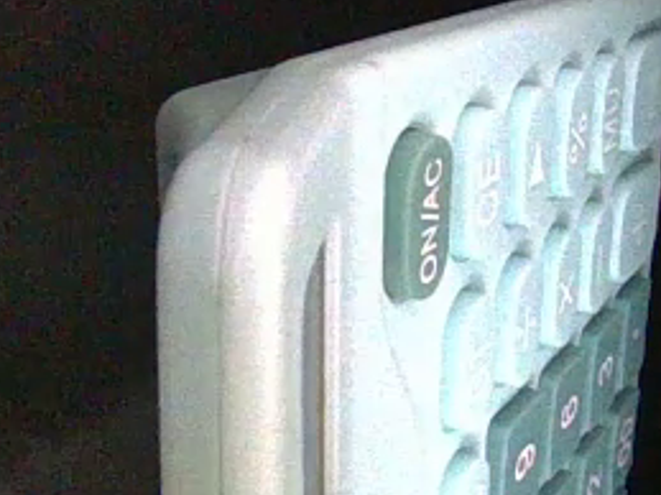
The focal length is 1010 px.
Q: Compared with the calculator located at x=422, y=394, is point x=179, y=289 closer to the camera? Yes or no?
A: yes
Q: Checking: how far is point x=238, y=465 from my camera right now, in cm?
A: about 6.6 cm
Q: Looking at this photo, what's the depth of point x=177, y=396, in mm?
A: about 67 mm
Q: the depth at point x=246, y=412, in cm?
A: about 6.5 cm
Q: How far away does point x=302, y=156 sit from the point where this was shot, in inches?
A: about 2.8 in
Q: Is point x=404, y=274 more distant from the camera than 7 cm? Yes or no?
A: yes
